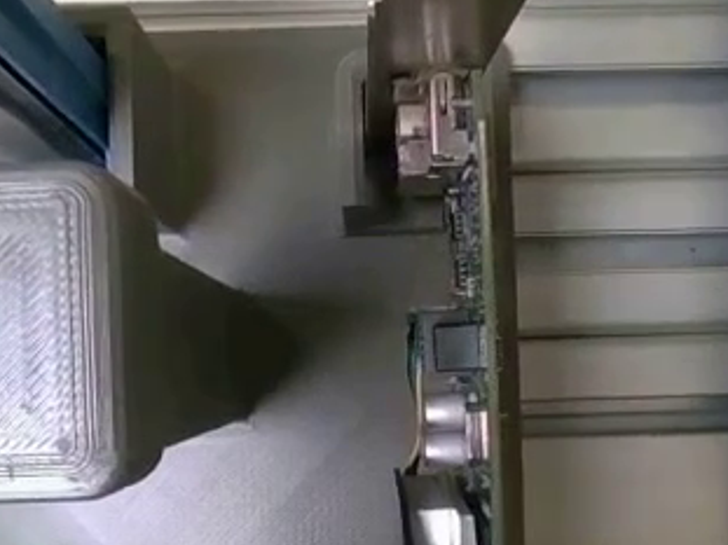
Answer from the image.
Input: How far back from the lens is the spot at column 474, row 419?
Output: Around 0.14m.
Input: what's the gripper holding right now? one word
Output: nothing
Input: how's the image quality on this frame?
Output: a bit soft and dim
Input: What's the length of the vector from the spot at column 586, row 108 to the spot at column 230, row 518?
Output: Around 0.13m.
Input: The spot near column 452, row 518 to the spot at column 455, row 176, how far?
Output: Around 0.05m.
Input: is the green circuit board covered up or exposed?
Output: exposed, components visible
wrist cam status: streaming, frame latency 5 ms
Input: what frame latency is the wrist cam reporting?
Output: The wrist cam is reporting a frame latency of 5 ms.
